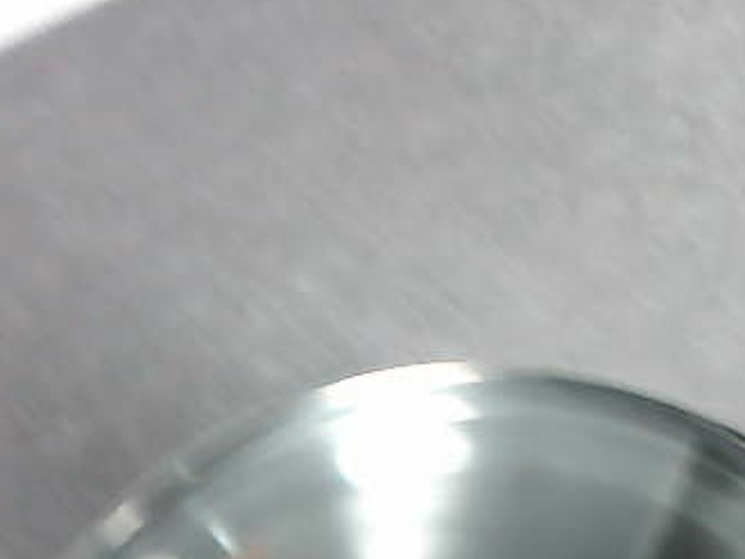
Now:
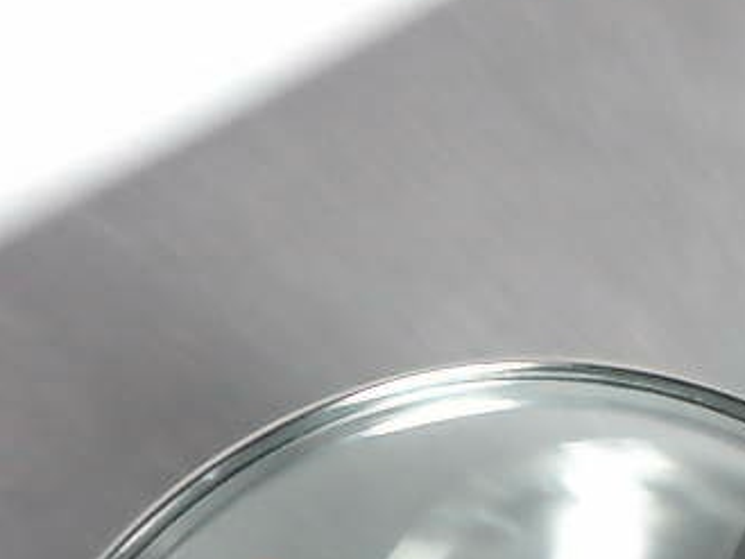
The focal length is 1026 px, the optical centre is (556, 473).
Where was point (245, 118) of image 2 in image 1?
[31, 55]
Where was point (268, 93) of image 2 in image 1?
[62, 27]
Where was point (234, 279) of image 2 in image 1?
[2, 242]
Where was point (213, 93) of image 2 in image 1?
out of view
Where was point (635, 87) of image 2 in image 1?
[516, 16]
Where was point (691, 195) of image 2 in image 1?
[586, 135]
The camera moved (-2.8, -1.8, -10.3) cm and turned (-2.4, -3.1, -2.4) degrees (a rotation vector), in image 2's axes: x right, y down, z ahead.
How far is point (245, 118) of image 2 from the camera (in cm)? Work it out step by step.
Match in image 1: (31, 55)
Lens distortion: small
Corrected for the turn = (31, 55) rotated by (2.4, 3.1, 2.4) degrees = (109, -5)
Shift in x = 109 − 245 = -136 px
Pixels from centre = 109 − 556 = -447 px
Depth = (focal length × move right − pixels from centre × move ahead) ÷ shift = (1026 × (-2.8) − (-447) × (-10.3)) ÷ (-136) = (-2872.8 − 4604.1) ÷ (-136) = -7476.9 ÷ (-136) = 55.0 cm
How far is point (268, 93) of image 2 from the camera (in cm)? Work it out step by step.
Match in image 1: (62, 27)
Lens distortion: small
Corrected for the turn = (62, 27) rotated by (2.4, 3.1, 2.4) degrees = (140, -33)
Shift in x = 140 − 268 = -128 px
Pixels from centre = 140 − 556 = -416 px
Depth = (focal length × move right − pixels from centre × move ahead) ÷ shift = (1026 × (-2.8) − (-416) × (-10.3)) ÷ (-128) = (-2872.8 − 4284.8) ÷ (-128) = -7157.6 ÷ (-128) = 55.9 cm
